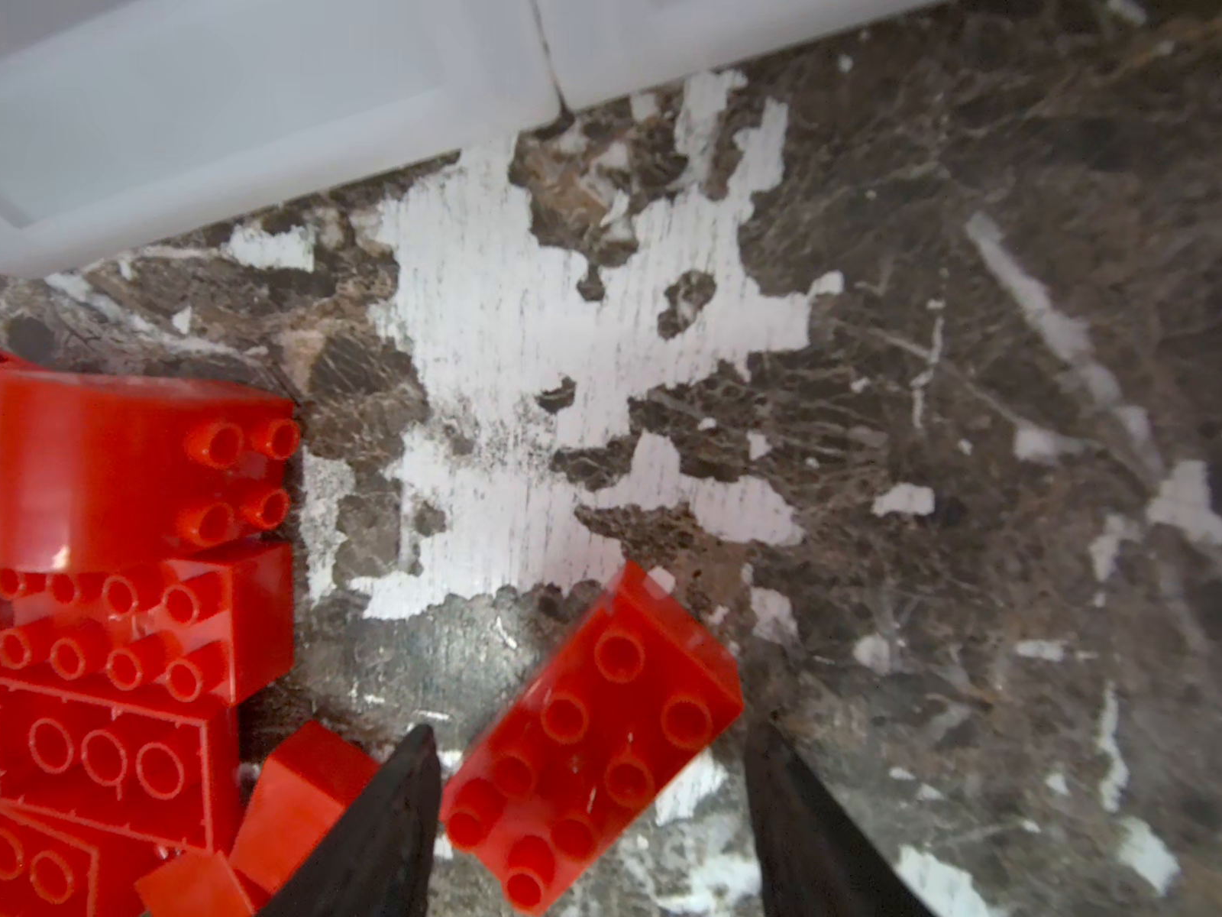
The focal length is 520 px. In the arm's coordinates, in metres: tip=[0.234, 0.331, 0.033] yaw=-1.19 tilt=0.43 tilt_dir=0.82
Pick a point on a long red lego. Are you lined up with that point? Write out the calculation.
Long red lego: at (631, 698)
Spot straight below the gripper: (594, 735)
Error right in the picture ≈ 0.007 m
Error up in the picture ≈ 0.008 m
Picture right, in the arm's axes = (cos(yaw), sin(yaw)) = (cos(-1.19), sin(-1.19)) = (0.372, -0.928)
Picture up, in the arm's axes = (-sin(yaw), cos(yaw)) = (0.928, 0.372)
Move = error right × picture right + error up × picture up = 0.007 × (0.372, -0.928) + 0.008 × (0.928, 0.372) = (0.010, -0.004) m
Goal = tip + move = (0.234, 0.331) + (0.010, -0.004) = (0.244, 0.327) m
Distance to move = √(0.010² + (-0.004)²) = 0.011 m
Lined up (within 0.02 m)? 0.011 < 0.02, so yes
